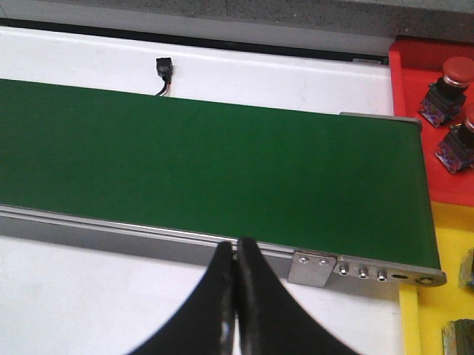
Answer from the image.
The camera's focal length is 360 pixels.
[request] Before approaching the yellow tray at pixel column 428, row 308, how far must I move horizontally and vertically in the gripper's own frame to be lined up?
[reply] 165 millimeters to the right; 156 millimeters down
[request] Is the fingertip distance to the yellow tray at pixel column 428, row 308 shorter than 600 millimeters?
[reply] yes
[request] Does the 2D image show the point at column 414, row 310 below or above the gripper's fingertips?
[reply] below
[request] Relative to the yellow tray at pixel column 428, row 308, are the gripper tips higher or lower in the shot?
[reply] higher
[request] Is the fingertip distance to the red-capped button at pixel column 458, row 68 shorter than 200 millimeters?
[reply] no
